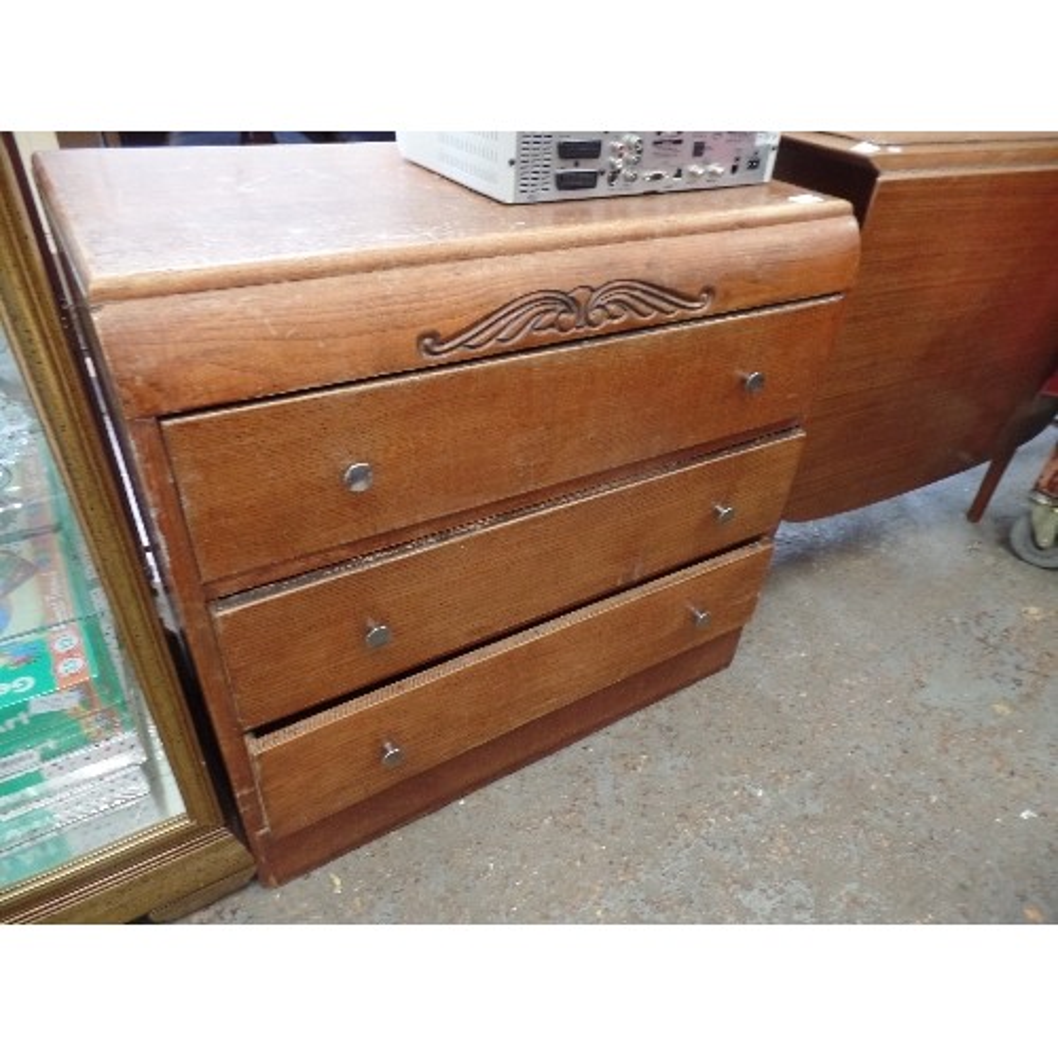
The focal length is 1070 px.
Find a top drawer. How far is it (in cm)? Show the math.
Position in the image: (475, 439)
Opposite edges: (183, 502), (824, 350)
Apparent size = √((824 - 183)² + (502 - 350)²) = 659 px
Real size ≈ 63.6 cm
Distance = focal length × real size / apparent size = 1070 × 63.6 / 659 = 103.3 cm
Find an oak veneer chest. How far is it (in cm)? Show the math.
Position in the image: (443, 449)
Opposite edges: (132, 455), (798, 443)
Apparent size = √((798 - 132)² + (455 - 443)²) = 666 px
Real size ≈ 67.0 cm
Distance = focal length × real size / apparent size = 1070 × 67.0 / 666 = 107.6 cm
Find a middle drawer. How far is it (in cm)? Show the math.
Position in the image: (487, 580)
Opposite edges: (229, 669), (792, 475)
Apparent size = √((792 - 229)² + (669 - 475)²) = 595 px
Real size ≈ 64.3 cm
Distance = focal length × real size / apparent size = 1070 × 64.3 / 595 = 115.6 cm
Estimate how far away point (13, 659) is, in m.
1.12
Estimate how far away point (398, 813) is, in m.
1.32
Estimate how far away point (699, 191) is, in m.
1.18
